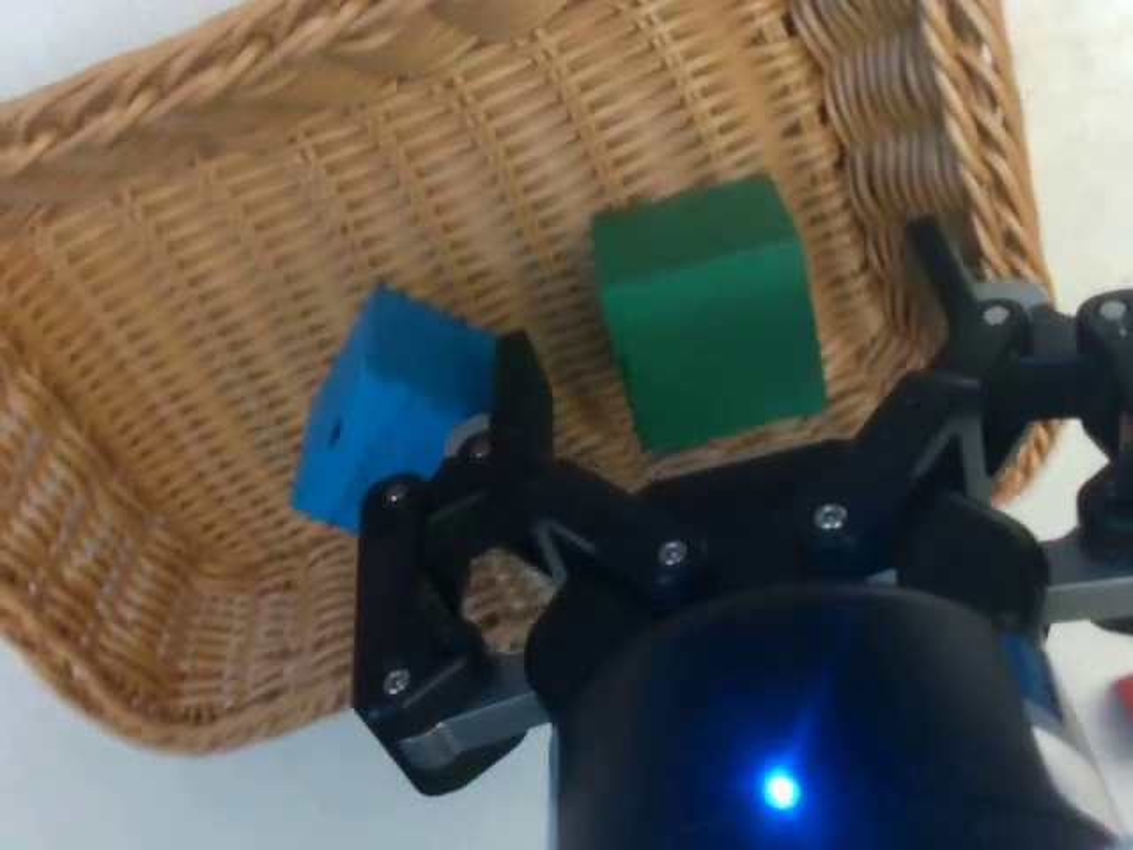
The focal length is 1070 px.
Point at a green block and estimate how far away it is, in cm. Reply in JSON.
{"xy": [709, 310], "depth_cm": 26.0}
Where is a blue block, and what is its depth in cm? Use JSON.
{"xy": [386, 408], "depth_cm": 27.3}
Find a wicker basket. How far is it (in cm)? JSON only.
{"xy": [161, 232], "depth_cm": 30.4}
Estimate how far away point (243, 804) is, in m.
0.452
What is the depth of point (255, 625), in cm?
35.6
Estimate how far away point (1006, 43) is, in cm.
24.1
